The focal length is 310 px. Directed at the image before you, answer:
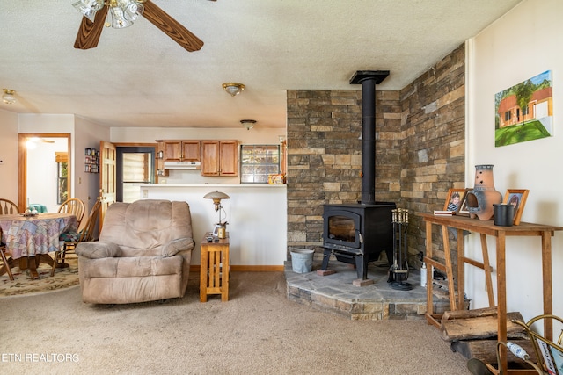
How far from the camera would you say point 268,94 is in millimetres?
4305

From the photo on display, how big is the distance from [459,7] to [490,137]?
98cm

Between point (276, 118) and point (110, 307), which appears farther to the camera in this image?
point (276, 118)

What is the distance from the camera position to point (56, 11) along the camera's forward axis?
2.21 m

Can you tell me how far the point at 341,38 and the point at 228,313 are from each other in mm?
2625

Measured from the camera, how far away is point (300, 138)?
404 centimetres

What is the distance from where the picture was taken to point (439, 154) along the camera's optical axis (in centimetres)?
310

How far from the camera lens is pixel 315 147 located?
159 inches

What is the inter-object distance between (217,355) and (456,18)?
2.97 meters

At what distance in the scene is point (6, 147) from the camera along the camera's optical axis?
5.11 metres

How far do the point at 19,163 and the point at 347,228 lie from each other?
18.3ft

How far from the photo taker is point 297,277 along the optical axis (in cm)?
335

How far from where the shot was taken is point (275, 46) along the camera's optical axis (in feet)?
9.23

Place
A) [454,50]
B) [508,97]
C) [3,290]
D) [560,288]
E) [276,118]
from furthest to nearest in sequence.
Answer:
[276,118] > [3,290] > [454,50] > [508,97] > [560,288]

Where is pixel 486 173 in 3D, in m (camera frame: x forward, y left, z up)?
(2.12, -1.38, 0.10)

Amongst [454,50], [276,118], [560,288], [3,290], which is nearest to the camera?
[560,288]

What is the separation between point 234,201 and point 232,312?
5.73ft

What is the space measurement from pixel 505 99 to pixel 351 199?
6.77 feet

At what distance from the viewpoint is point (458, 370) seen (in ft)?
6.49

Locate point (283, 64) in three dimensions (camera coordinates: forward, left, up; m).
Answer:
(3.21, -0.02, 1.26)

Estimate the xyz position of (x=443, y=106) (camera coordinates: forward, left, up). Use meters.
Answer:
(3.02, -1.57, 0.78)

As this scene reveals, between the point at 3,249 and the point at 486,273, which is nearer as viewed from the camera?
the point at 486,273

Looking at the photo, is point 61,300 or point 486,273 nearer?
point 486,273
